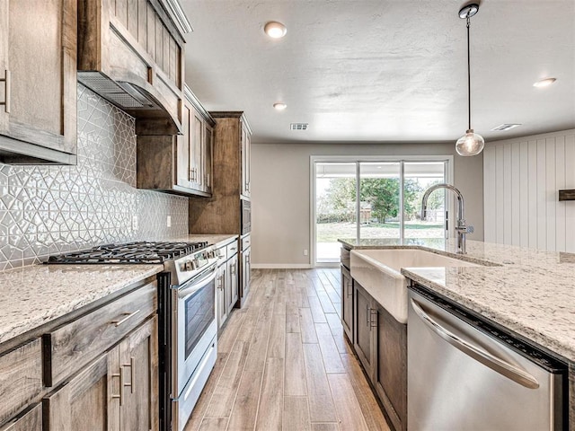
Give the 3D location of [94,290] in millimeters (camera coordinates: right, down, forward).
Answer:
(-613, 239, 970)

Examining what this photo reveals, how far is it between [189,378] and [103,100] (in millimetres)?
1817

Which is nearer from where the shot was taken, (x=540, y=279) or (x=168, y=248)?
(x=540, y=279)

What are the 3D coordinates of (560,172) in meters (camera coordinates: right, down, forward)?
(4.99, -0.78, 5.59)

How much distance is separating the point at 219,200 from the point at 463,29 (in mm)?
2923

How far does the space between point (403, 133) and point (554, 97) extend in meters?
2.17

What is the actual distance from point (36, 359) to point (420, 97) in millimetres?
4316

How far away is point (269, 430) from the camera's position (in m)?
1.64

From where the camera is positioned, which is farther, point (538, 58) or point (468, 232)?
point (538, 58)

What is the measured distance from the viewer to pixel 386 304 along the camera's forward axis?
151 centimetres

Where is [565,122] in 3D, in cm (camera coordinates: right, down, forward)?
(455, -152, 499)

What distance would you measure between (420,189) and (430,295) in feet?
19.4

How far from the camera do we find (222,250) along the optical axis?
112 inches

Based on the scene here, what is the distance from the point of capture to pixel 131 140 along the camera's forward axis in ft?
7.88

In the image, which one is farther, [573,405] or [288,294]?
[288,294]

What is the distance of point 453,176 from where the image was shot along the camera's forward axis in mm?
6527

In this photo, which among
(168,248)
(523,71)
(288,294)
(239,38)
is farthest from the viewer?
(288,294)

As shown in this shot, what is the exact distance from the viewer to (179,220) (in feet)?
11.5

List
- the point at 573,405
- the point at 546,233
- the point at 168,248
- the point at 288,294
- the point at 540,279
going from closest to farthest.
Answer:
the point at 573,405
the point at 540,279
the point at 168,248
the point at 288,294
the point at 546,233

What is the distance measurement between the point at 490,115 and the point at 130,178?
500 centimetres

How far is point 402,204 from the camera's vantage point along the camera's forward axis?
6543 millimetres

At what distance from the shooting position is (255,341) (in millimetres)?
2760

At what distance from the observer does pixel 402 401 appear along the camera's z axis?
55.7 inches
